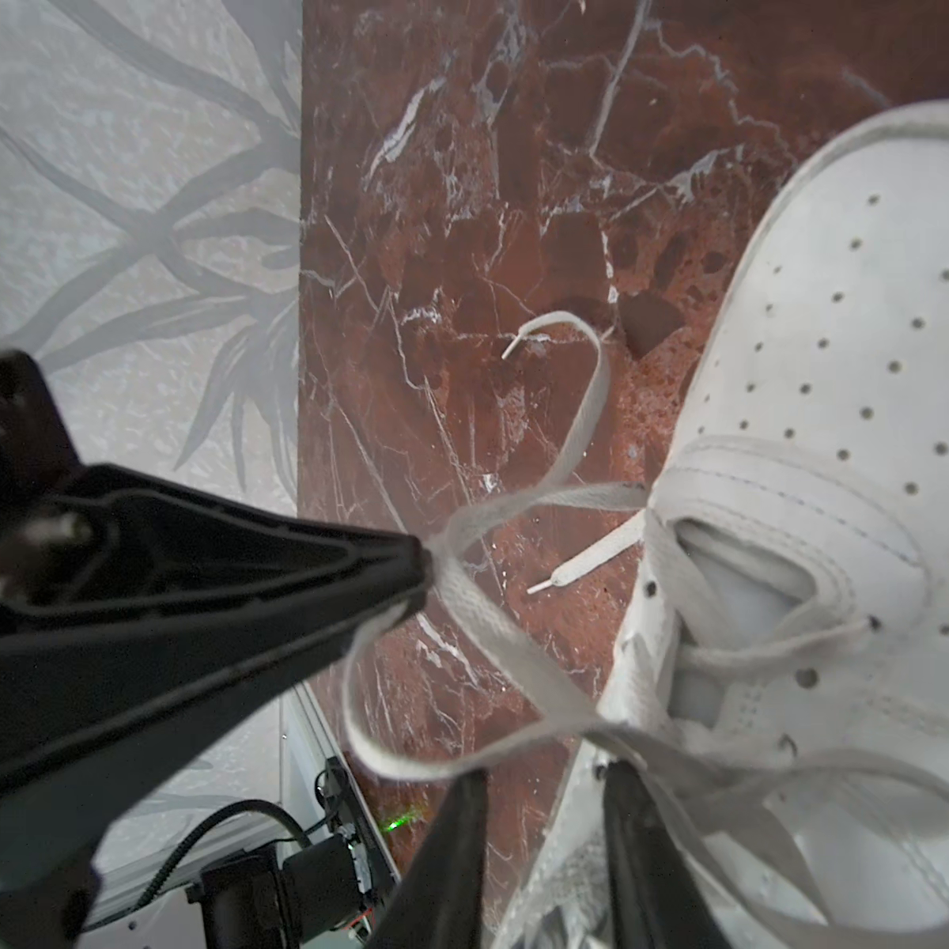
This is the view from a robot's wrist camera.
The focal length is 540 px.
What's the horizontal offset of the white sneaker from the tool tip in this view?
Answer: 6.6 cm right.
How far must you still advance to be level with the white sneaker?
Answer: 1.0 cm in the pointing direction.
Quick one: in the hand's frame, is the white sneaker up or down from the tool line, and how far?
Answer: The white sneaker is 4.4 cm up.
